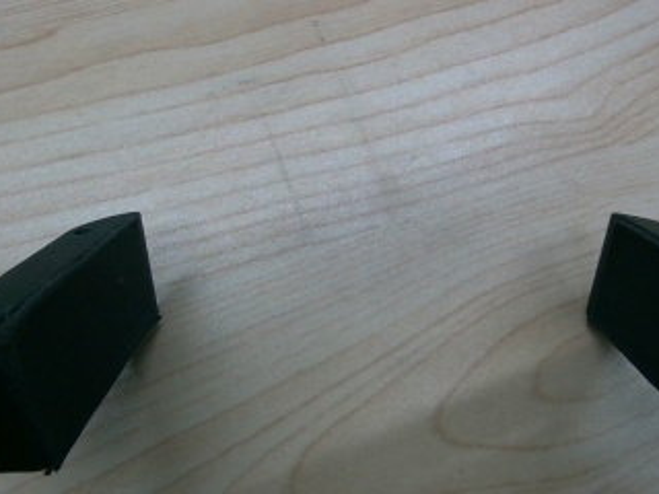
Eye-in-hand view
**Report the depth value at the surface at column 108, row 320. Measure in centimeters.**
7.2 centimeters

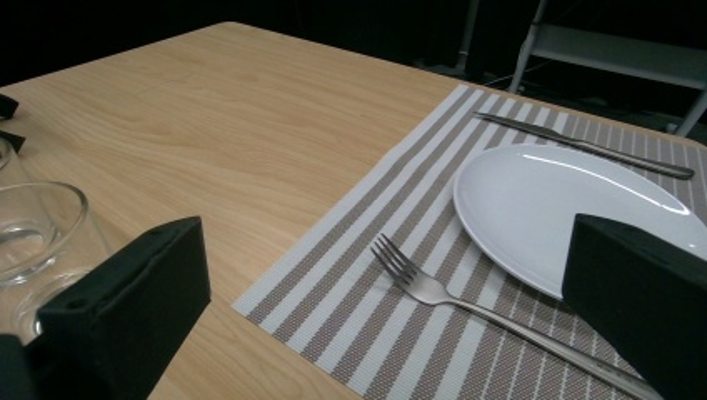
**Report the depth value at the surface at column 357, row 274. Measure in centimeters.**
26.9 centimeters

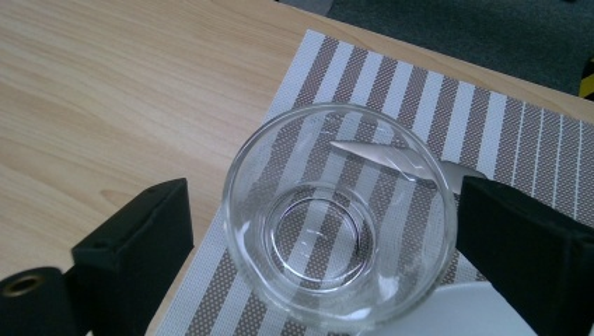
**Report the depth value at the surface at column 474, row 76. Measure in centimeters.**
22.0 centimeters

